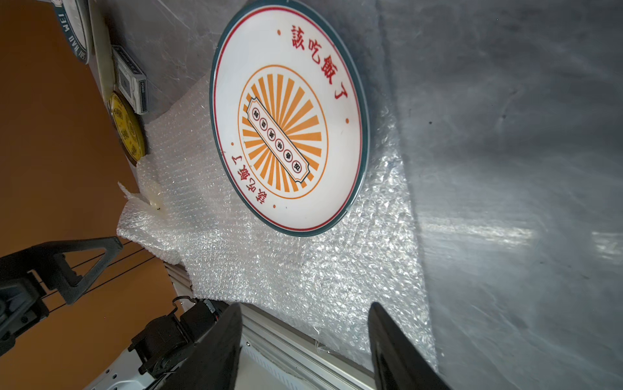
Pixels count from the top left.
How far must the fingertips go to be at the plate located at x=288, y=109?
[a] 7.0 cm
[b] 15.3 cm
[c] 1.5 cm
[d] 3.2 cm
b
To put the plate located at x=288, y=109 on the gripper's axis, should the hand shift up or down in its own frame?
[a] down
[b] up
b
